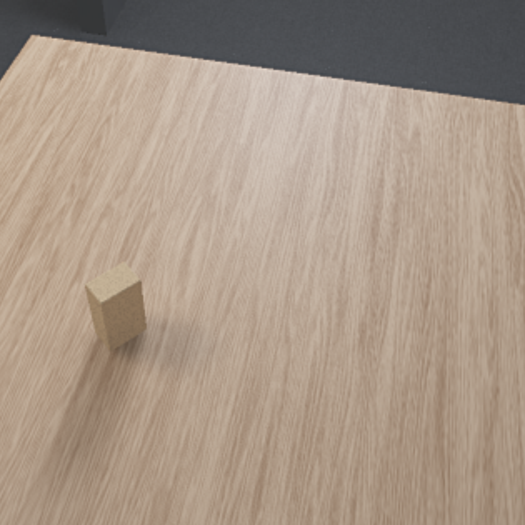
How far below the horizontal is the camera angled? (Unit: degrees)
52 degrees
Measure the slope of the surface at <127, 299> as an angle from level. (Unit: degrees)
89 degrees
